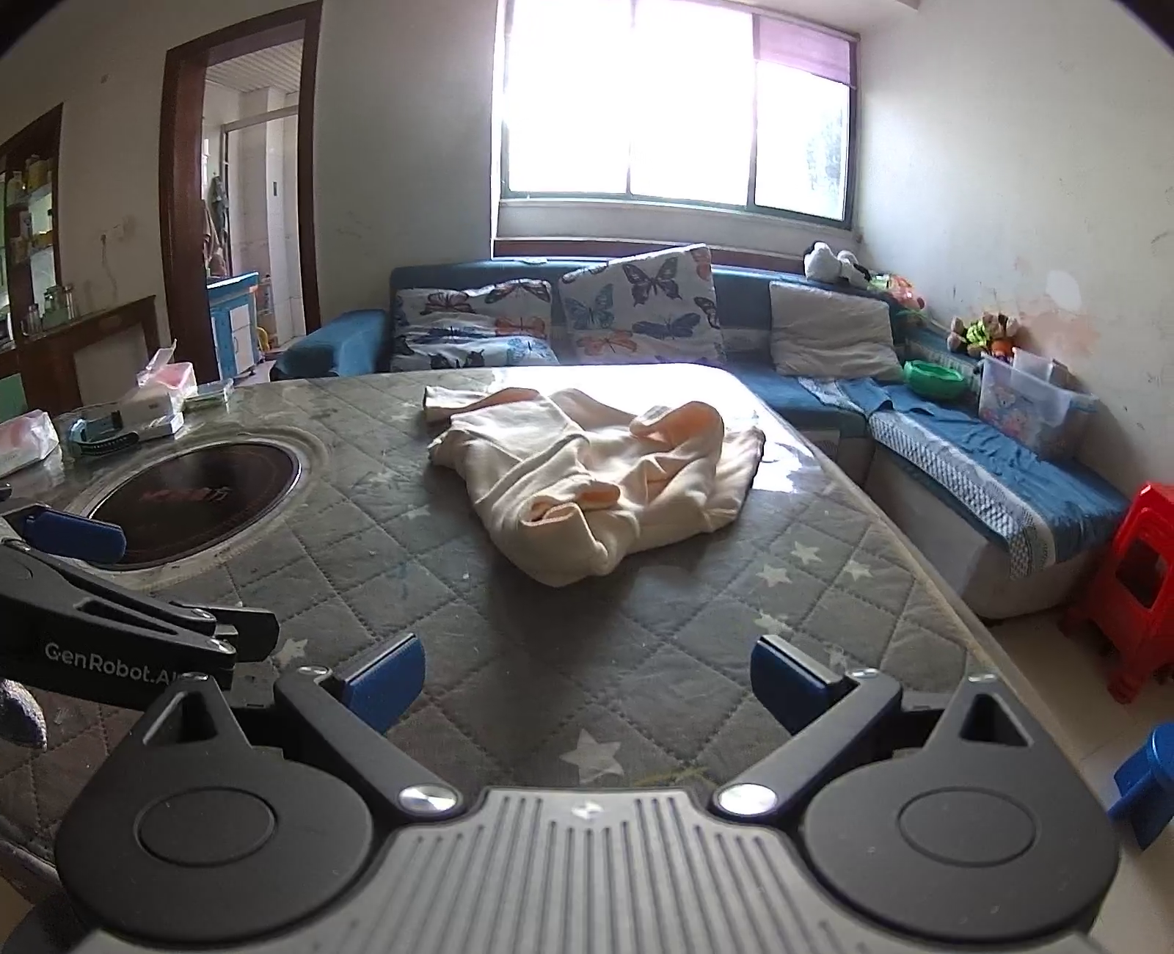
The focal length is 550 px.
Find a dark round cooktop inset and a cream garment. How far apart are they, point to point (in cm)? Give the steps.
Dark round cooktop inset: pixel (197, 498), depth: about 41.2 cm
Cream garment: pixel (572, 481), depth: about 35.2 cm
Offset across the image: about 35.4 cm
Depth offset = 41.2 - 35.2 = 6.0 cm
Distance = sqrt(offset across the image^2 + depth offset^2) = sqrt(35.4^2 + 6.0^2) = 35.9 cm
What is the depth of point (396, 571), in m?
0.332
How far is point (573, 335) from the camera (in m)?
2.072
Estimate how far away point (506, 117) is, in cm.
244.4
